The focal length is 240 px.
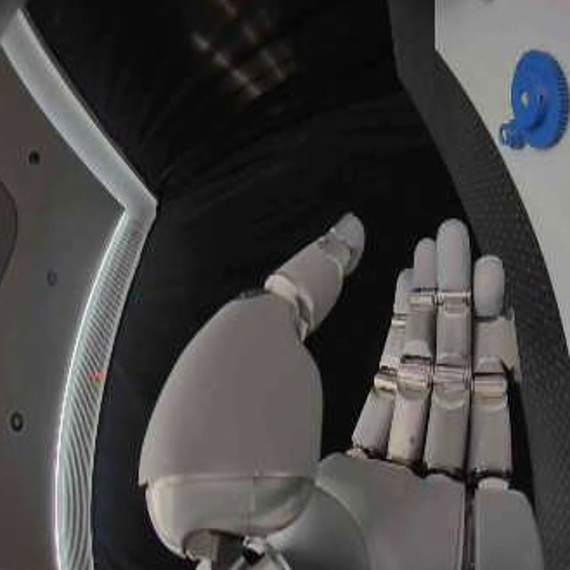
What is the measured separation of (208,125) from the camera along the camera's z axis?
4.319 ft

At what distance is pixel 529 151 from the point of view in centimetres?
11.4

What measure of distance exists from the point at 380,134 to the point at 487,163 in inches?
34.54

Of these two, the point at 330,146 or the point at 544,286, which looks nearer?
the point at 544,286

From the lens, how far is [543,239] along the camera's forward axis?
116 mm

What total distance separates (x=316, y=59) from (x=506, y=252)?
3.899ft

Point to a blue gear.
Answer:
(536, 87)

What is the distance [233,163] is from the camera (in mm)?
1389

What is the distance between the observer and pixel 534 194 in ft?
0.390

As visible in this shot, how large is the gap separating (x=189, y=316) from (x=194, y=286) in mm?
124

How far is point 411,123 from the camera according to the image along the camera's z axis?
34.54 inches

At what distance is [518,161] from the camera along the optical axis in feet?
0.433

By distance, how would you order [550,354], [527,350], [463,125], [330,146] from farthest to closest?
[330,146], [463,125], [527,350], [550,354]

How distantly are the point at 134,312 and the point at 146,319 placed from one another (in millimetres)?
213

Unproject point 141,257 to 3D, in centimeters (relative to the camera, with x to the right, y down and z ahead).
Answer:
(-109.1, -18.8, 166.3)

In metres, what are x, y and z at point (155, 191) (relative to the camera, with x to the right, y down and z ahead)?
(-0.997, -0.573, 1.665)

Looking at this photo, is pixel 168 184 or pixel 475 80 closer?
pixel 475 80

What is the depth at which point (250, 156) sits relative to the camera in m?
1.325
